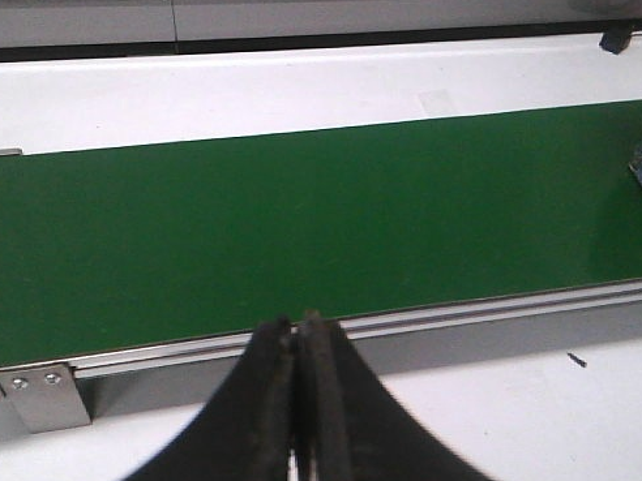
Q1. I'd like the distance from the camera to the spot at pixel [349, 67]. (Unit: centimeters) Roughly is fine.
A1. From the viewpoint of this photo, the spot at pixel [349, 67] is 59 centimeters away.

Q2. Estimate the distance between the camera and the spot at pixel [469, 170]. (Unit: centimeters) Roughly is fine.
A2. The scene depth at the spot at pixel [469, 170] is 41 centimeters.

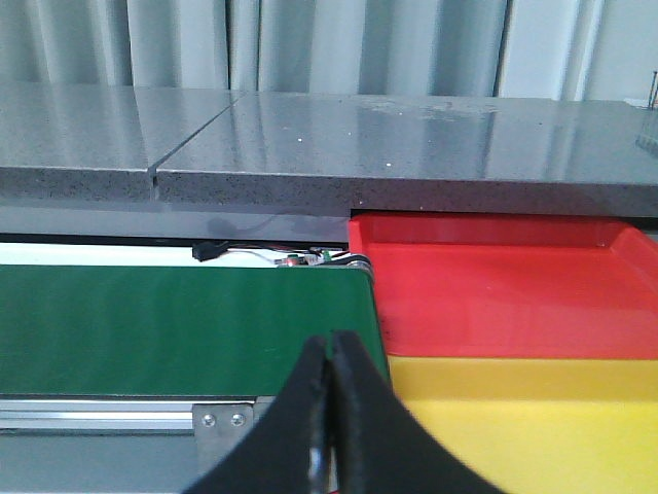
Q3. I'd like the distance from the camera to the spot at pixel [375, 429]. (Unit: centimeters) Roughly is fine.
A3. From the viewpoint of this photo, the spot at pixel [375, 429] is 8 centimeters away.

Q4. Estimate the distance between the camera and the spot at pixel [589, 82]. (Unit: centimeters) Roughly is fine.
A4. The scene depth at the spot at pixel [589, 82] is 112 centimeters.

